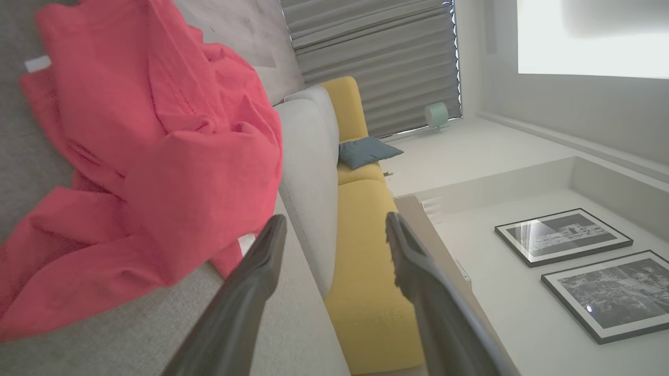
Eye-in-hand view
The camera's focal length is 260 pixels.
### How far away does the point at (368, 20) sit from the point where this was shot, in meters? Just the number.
3.144

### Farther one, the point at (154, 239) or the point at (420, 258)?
point at (154, 239)

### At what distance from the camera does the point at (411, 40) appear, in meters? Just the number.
3.284

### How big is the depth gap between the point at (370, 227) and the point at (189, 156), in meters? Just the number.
1.103

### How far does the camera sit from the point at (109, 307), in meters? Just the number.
0.119

